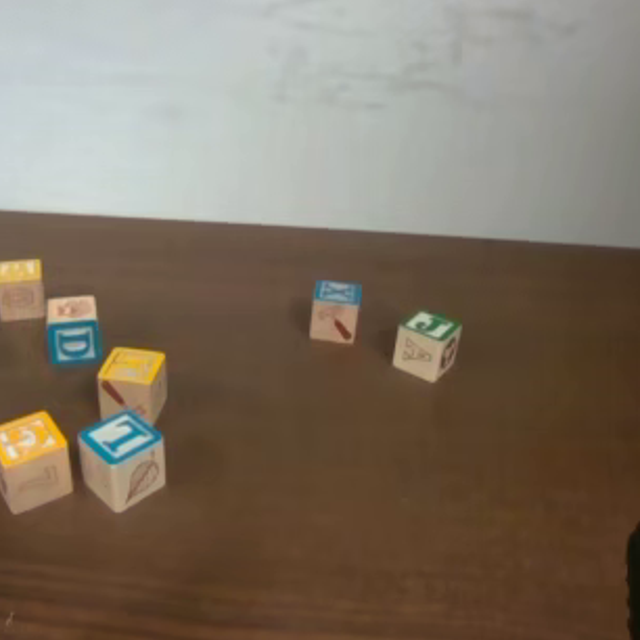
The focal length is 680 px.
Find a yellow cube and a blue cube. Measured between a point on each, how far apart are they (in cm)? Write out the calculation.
Yellow cube: at (28, 459), depth ≈ 31.1 cm
Blue cube: at (120, 459), depth ≈ 31.2 cm
Offset in the image plane ≈ 4.2 cm
Depth offset = 31.2 − 31.1 = 0.1 cm
Total distance = √(offset in the image plane² + depth offset²) = √(4.2² + 0.1²) = 4.2 cm
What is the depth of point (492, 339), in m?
0.477
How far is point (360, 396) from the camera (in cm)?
41.3
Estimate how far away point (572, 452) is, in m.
0.377
